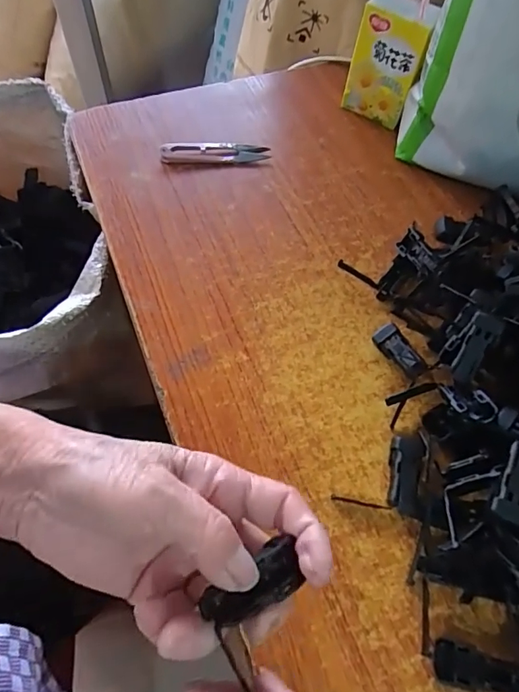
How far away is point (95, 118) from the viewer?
18.06 inches

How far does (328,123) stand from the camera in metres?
0.46

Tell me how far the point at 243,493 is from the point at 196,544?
0.04 metres

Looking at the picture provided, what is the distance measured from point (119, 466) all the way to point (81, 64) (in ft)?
4.36

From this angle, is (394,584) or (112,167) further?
(112,167)

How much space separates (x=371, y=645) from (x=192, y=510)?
151 millimetres

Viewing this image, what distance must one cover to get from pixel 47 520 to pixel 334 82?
48.7 centimetres

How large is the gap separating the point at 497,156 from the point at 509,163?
0.01 metres

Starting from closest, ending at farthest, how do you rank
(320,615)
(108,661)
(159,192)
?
(320,615) → (159,192) → (108,661)

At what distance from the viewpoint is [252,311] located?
1.210 feet

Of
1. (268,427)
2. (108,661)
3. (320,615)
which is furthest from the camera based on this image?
(108,661)

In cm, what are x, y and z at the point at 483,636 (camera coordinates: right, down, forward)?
(12.6, 16.1, 28.5)

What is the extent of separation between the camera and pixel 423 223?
0.41 m

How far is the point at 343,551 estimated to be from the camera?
0.985 feet

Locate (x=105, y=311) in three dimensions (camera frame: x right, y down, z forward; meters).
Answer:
(-0.148, -0.034, 0.457)

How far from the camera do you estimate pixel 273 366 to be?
1.155 ft

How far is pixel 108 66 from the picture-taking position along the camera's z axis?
1152 mm

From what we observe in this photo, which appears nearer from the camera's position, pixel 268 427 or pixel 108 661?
pixel 268 427

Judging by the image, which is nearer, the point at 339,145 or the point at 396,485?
the point at 396,485

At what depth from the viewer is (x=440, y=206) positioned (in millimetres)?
422

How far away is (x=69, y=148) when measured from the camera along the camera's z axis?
0.45 metres

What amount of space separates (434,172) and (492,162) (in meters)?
0.06

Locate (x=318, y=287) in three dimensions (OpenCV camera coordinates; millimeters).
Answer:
(48, -49, 384)
